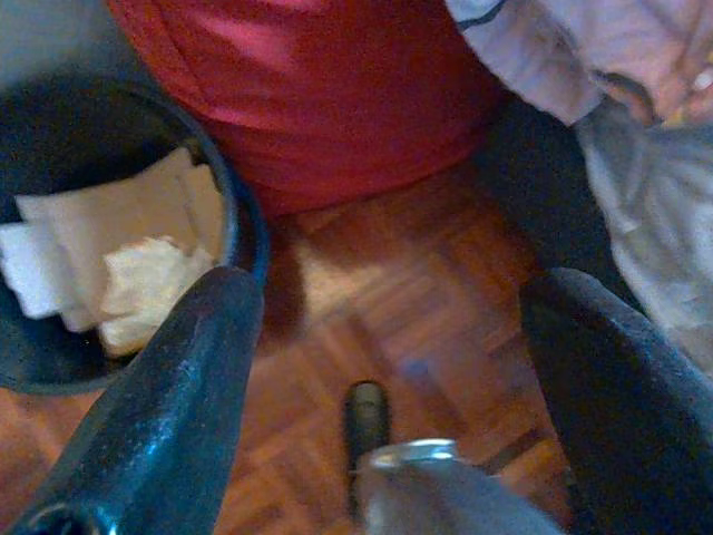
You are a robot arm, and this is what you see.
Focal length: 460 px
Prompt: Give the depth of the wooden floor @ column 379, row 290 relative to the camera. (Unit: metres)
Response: Approx. 0.672 m

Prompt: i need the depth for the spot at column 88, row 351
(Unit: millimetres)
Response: Approx. 494 mm

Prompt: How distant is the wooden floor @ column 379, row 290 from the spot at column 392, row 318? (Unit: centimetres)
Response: Approx. 4.6 cm

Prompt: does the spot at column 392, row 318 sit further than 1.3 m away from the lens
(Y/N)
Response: N

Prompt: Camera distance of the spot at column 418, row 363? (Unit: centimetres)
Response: Approx. 65.8 cm

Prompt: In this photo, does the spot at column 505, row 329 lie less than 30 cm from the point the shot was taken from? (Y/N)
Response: N

